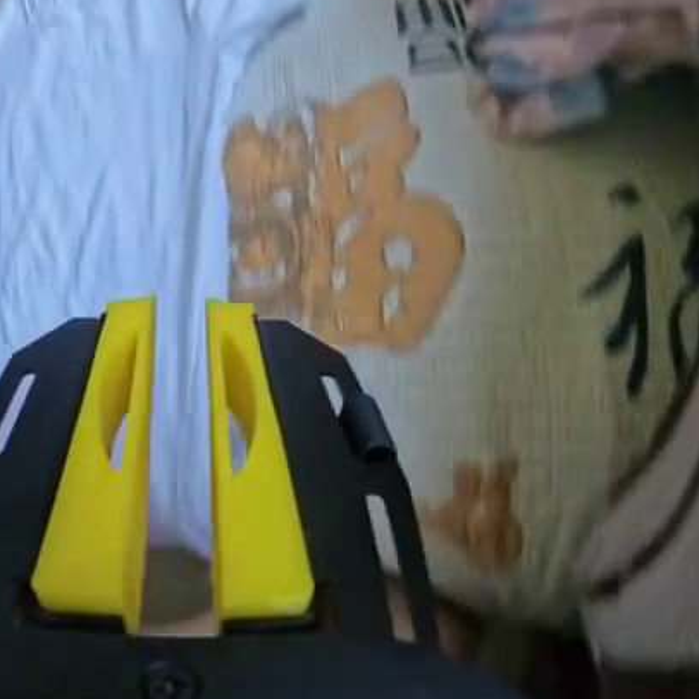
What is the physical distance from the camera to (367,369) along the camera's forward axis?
0.853ft

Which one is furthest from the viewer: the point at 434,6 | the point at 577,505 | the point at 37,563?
the point at 434,6

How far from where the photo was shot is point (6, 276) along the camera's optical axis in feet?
1.156

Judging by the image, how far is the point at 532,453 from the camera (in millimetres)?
235

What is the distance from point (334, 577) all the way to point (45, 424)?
0.054m

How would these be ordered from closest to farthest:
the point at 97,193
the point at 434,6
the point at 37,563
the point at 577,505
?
the point at 37,563, the point at 577,505, the point at 434,6, the point at 97,193

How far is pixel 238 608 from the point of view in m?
0.060

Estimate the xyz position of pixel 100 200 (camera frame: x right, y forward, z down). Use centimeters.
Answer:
(-18.7, 32.7, -11.7)

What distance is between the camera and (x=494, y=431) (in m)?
0.240

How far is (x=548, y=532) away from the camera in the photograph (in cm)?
23.1

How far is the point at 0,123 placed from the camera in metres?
0.383

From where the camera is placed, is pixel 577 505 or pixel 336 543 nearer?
pixel 336 543

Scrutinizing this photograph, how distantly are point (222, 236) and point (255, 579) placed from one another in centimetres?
26.0

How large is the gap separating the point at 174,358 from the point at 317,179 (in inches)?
5.61

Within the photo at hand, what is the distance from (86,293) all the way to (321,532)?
1.053ft

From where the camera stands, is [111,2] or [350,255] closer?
[350,255]

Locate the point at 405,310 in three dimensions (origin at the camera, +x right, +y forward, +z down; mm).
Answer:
(29, 257, -20)

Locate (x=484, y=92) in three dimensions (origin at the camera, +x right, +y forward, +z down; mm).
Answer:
(84, 255, -139)

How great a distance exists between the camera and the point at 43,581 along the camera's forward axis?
52 millimetres

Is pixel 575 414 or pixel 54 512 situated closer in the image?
pixel 54 512

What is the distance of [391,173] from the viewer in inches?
10.52
